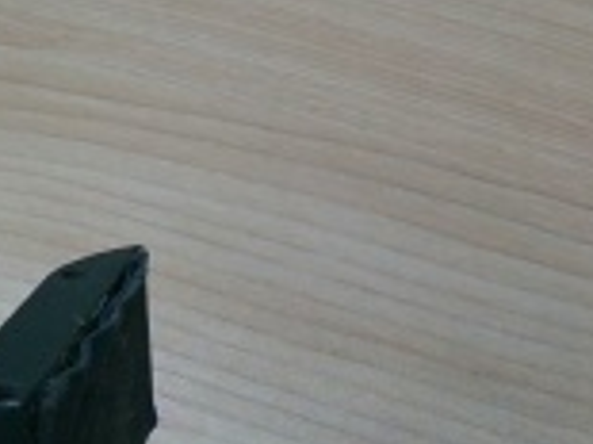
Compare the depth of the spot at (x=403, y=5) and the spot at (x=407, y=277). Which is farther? The spot at (x=403, y=5)
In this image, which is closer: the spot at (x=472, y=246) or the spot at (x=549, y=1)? The spot at (x=472, y=246)
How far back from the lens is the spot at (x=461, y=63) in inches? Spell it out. Eight inches
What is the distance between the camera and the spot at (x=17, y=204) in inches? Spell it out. Eight inches
